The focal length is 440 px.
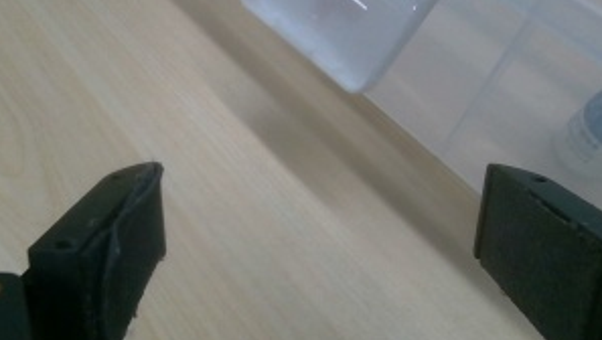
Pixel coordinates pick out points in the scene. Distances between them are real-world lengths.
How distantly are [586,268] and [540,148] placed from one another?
0.16 meters

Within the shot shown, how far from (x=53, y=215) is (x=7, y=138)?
49 millimetres

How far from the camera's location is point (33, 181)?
0.19 m

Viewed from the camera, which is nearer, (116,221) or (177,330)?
(116,221)

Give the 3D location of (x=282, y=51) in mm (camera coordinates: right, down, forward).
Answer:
(-10, -63, 234)

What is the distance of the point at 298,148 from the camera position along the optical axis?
0.21 metres

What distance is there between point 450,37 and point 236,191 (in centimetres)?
14.9

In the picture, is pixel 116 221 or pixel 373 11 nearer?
pixel 116 221

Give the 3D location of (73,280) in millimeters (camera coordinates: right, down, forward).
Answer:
(-33, 16, 63)

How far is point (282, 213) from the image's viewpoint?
0.19m

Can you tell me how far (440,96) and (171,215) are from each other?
0.476ft

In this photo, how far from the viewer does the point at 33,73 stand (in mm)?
216

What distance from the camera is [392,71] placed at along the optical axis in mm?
233

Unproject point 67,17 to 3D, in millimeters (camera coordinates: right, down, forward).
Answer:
(-129, -85, 234)

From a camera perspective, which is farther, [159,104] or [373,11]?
[159,104]

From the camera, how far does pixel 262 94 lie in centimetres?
22.0

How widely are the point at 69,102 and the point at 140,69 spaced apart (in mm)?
38

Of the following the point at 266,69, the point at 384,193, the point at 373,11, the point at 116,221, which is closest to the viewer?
the point at 116,221

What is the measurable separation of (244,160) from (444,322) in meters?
0.11

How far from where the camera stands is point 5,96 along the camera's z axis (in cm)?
20.9

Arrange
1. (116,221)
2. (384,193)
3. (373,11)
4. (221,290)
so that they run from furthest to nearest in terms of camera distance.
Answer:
(384,193)
(221,290)
(373,11)
(116,221)

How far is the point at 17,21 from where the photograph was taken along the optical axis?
0.758 ft

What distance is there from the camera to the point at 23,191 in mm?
187
